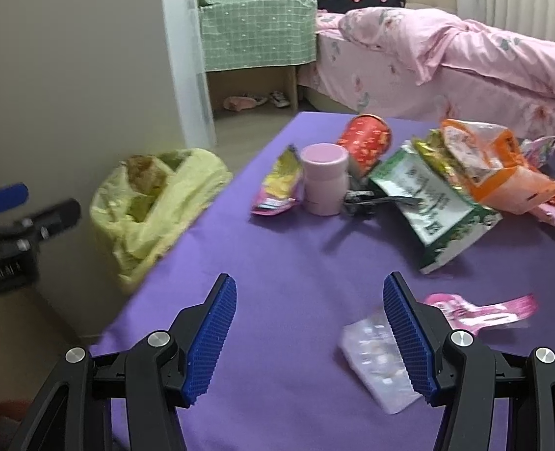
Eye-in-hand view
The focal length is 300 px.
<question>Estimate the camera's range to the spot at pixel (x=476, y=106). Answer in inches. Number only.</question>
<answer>23.7</answer>
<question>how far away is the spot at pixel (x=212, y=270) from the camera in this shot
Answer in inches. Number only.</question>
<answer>11.5</answer>
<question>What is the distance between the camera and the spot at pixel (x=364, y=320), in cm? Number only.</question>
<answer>22.9</answer>
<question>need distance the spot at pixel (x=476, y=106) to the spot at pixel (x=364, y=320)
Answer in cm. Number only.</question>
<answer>68.1</answer>
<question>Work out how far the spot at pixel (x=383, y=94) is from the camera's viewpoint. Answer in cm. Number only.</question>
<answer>103.7</answer>
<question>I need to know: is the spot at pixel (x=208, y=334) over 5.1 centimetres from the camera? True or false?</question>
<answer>True</answer>
